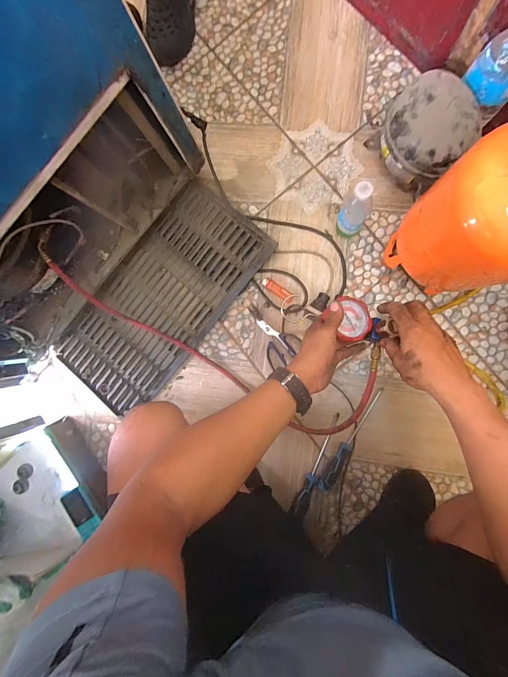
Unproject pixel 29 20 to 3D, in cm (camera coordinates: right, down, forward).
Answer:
(-21.4, -30.5, 27.9)

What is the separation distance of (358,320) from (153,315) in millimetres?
470

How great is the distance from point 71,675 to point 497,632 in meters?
0.569

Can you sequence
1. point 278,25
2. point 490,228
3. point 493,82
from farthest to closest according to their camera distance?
1. point 278,25
2. point 493,82
3. point 490,228

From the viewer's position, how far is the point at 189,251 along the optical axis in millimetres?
706

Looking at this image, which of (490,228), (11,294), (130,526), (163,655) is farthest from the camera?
(11,294)

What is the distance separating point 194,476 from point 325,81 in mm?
857

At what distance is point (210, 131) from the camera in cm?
71.5

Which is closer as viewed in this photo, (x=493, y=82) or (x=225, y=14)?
(x=493, y=82)

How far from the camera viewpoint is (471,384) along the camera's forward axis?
1.151 ft

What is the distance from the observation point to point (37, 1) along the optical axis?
27.3 cm

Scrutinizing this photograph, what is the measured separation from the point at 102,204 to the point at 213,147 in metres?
0.332

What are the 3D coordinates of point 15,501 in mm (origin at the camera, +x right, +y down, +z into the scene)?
(-489, 331, 671)

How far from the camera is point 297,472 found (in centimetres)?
70.9

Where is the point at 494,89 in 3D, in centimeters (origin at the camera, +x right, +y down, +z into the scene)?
(41.1, -42.6, 48.1)

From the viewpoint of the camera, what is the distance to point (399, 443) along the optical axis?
0.677m

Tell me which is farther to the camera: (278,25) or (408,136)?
(278,25)

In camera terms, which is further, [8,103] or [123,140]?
[123,140]

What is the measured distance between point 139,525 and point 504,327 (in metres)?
0.752

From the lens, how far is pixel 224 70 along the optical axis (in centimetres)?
71.0

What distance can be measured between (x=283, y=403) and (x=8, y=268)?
0.483 meters

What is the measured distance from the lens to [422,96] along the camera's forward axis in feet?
1.588

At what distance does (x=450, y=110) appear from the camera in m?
0.478
